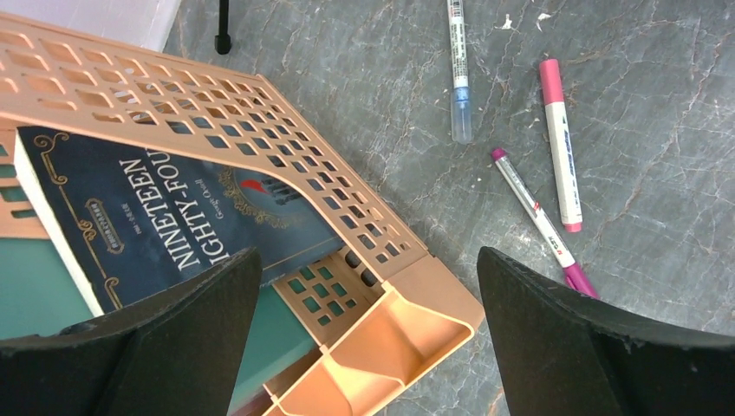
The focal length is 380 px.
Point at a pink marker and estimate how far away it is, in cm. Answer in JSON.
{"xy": [568, 191], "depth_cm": 26.3}
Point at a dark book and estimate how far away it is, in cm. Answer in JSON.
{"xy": [149, 214], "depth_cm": 23.8}
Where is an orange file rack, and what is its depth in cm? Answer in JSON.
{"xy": [389, 312], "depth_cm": 35.2}
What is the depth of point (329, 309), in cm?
32.3
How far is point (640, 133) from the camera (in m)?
0.247
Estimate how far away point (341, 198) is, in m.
0.312
